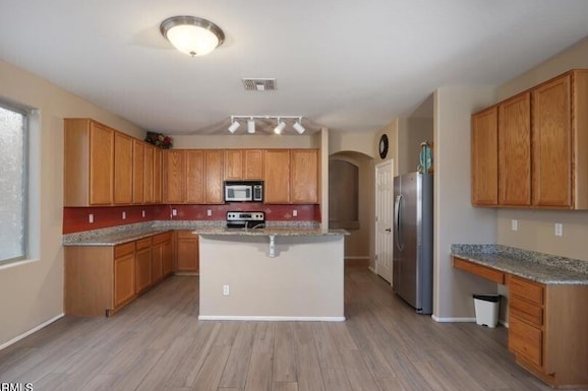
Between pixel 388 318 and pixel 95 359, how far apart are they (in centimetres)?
308

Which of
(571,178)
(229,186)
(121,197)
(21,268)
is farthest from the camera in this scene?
(229,186)

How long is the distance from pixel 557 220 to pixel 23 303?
5.21 m

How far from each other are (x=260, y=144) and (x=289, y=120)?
1.22 metres

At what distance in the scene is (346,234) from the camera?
366 centimetres

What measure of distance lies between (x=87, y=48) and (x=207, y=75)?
3.43 feet

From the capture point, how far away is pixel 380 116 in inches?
187

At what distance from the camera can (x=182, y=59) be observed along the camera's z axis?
2.78 meters

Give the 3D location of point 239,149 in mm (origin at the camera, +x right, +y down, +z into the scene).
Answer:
(-1039, -872, 5748)

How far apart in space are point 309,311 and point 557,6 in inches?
136

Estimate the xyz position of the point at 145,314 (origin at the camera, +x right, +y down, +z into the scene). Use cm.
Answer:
(-183, 147, 375)

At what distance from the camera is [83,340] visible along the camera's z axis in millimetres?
3026

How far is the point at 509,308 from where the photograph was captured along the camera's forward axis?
109 inches

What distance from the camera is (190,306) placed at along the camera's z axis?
4.06 meters

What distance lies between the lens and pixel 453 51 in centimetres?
268

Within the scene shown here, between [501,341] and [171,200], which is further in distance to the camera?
[171,200]

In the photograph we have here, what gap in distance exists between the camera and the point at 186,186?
19.0 ft

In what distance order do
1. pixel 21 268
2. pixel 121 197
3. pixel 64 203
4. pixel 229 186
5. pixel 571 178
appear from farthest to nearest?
pixel 229 186
pixel 121 197
pixel 64 203
pixel 21 268
pixel 571 178

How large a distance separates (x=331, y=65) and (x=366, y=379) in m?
2.77

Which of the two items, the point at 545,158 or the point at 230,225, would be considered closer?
the point at 545,158

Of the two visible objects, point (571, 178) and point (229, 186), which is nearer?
point (571, 178)

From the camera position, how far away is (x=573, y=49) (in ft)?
8.73

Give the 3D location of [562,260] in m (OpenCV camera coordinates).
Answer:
(2.39, 0.58, 2.81)
